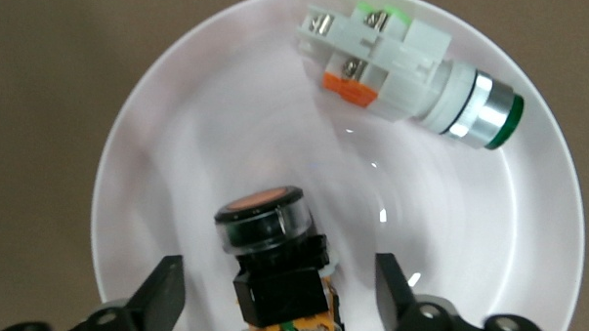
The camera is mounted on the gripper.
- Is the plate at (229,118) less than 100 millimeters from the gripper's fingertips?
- Yes
